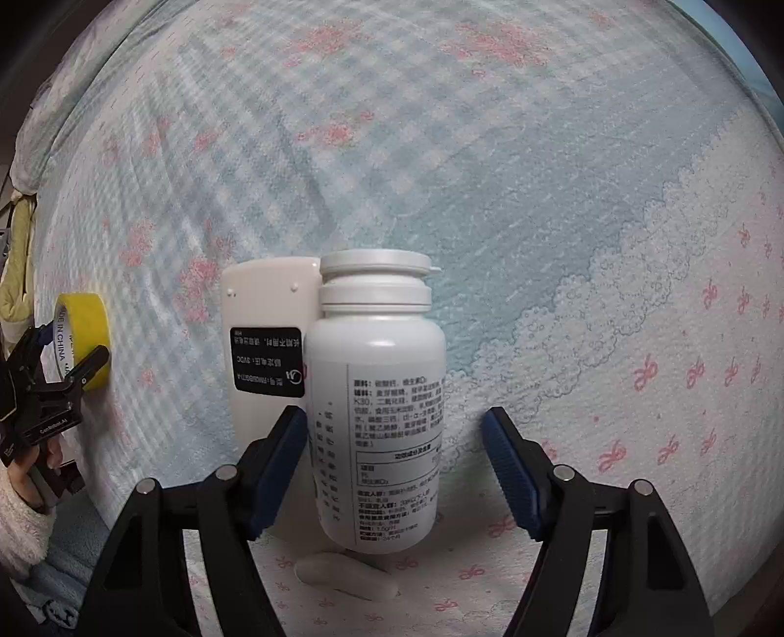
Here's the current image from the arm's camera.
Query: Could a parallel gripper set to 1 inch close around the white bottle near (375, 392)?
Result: Nope
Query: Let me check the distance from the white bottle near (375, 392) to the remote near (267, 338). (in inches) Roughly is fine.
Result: About 2 inches, straight-line.
